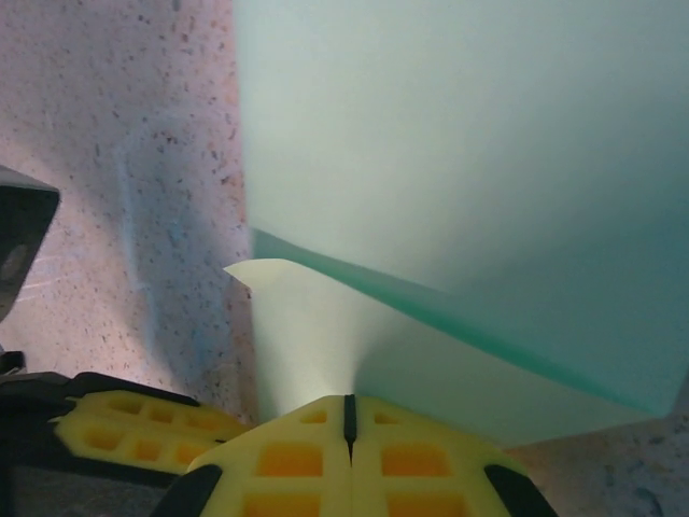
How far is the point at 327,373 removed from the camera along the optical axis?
0.357 ft

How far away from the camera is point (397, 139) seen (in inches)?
3.19

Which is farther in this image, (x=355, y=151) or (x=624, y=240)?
(x=355, y=151)

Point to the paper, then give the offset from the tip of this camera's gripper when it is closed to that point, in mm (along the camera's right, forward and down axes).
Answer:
[451, 162], offset (17, -18, -53)

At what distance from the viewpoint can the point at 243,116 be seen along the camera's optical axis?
10.9 centimetres

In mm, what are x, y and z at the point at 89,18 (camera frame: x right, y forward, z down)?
(-95, 155, -90)

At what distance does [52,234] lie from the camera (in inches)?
9.74

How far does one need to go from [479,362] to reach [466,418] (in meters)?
0.013

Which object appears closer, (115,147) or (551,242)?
(551,242)

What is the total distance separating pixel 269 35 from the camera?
9.7cm

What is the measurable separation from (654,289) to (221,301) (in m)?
0.115

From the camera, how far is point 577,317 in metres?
0.066

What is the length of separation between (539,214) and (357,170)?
0.038 meters

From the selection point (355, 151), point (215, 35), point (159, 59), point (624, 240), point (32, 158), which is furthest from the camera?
point (32, 158)

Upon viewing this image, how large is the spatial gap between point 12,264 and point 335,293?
0.083 metres

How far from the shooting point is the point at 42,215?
11.0 cm

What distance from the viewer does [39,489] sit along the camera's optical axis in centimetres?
9.1

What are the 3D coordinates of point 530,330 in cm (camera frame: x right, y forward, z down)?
(3.1, 7.2, 1.1)
